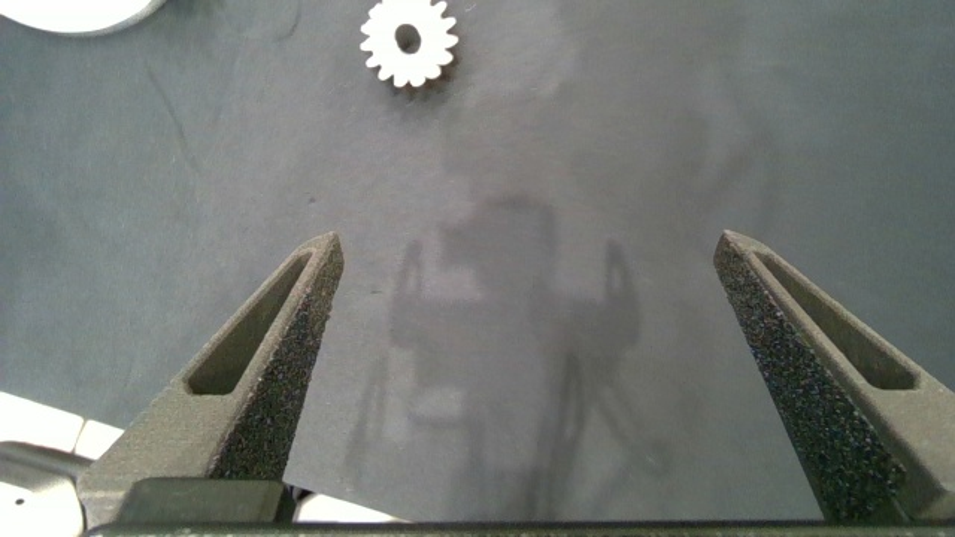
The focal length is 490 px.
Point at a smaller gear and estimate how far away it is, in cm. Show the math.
Location: (409, 42)
Endpoints: (361, 44), (455, 44)
Span in the image = 455 - 361 = 94 px
Real span ≈ 4.4 cm
Depth = focal length × real span / span in the image = 490 × 4.4 / 94 = 22.9 cm
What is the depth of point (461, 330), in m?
0.27
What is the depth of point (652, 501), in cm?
27.5
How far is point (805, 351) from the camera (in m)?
0.09
